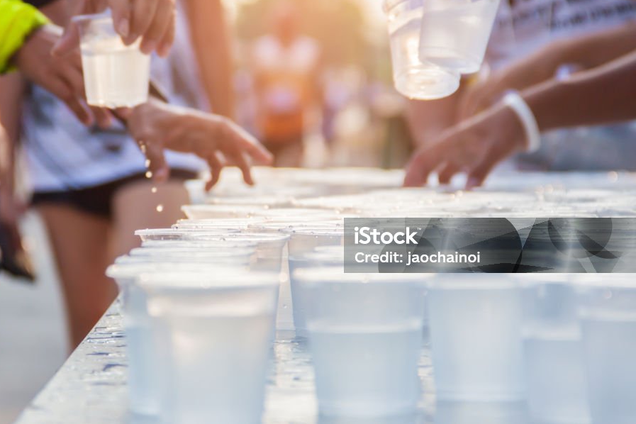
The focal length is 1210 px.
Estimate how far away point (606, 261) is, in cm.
69.2
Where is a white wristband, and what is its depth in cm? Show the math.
Pixel: (524, 119)
Opposite edges: (510, 91), (539, 148)
Size in the image = √((539 - 510)² + (148 - 91)²) = 64 px
True size ≈ 6.5 cm
Depth = focal length · true size / size in the image = 1210 · 6.5 / 64 = 122.9 cm
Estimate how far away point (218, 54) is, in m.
1.73
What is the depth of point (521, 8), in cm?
159.6
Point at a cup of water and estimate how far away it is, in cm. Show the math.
Pixel: (364, 340)
Opposite edges: (353, 274), (376, 416)
Size in the image = √((376 - 353)² + (416 - 274)²) = 144 px
True size ≈ 7.6 cm
Depth = focal length · true size / size in the image = 1210 · 7.6 / 144 = 63.9 cm
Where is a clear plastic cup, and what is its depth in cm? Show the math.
Pixel: (142, 328)
Opposite edges: (140, 414), (143, 258)
Size in the image = √((143 - 140)² + (414 - 258)²) = 156 px
True size ≈ 8.3 cm
Depth = focal length · true size / size in the image = 1210 · 8.3 / 156 = 64.4 cm
